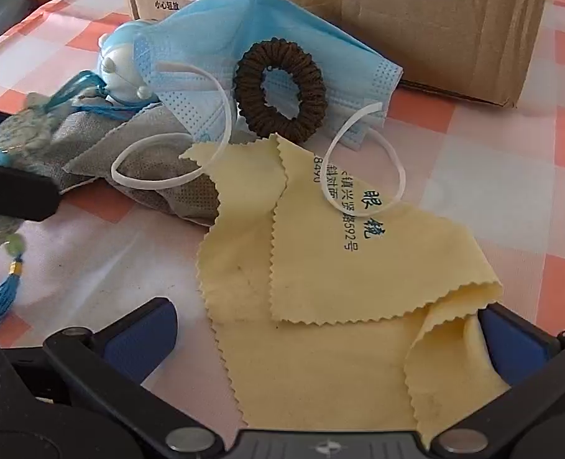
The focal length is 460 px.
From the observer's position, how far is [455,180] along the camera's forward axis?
192mm

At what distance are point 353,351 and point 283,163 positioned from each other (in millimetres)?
76

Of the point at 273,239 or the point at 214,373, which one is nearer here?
the point at 214,373

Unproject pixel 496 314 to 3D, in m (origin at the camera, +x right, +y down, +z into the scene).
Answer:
(0.058, 0.024, 0.117)

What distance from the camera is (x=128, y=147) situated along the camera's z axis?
0.173 metres

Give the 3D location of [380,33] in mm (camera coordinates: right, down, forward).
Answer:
(48, -98, 216)

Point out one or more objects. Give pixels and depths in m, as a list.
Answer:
- brown hair scrunchie (282, 96): 0.207 m

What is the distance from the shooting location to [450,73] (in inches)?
8.43

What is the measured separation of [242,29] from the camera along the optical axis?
0.630 feet

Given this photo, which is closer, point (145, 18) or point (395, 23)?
point (395, 23)

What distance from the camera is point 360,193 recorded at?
177mm

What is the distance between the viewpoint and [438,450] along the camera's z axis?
0.176 feet

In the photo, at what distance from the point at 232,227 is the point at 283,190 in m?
0.024

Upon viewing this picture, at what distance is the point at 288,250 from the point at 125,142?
8.5cm

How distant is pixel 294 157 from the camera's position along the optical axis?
0.181m

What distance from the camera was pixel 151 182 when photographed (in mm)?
166

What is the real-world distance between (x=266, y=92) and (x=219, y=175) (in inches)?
2.40

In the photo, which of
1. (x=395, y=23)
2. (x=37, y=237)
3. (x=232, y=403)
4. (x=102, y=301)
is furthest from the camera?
(x=395, y=23)
